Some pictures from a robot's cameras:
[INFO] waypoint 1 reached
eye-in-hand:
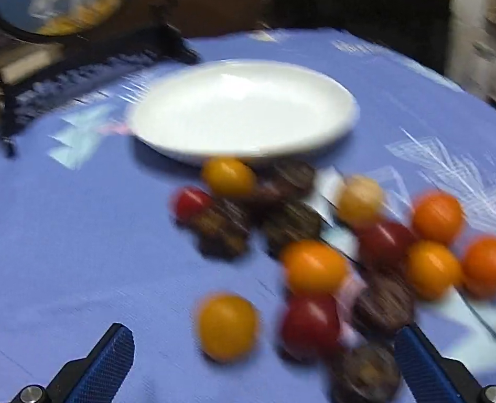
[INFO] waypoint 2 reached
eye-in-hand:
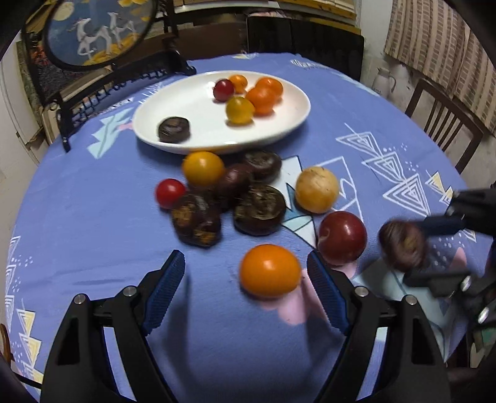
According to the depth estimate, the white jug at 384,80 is 0.854 metres from the camera.
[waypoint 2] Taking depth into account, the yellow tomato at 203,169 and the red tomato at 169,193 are 0.036 metres apart.
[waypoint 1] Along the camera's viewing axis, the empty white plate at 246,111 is 0.386 metres out.
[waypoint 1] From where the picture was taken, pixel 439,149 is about 0.325 metres away.
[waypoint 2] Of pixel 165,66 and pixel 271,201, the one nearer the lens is pixel 271,201.
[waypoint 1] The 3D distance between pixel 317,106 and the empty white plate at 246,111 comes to 0.087 metres.
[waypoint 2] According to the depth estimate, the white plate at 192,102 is 0.283 metres from the camera.
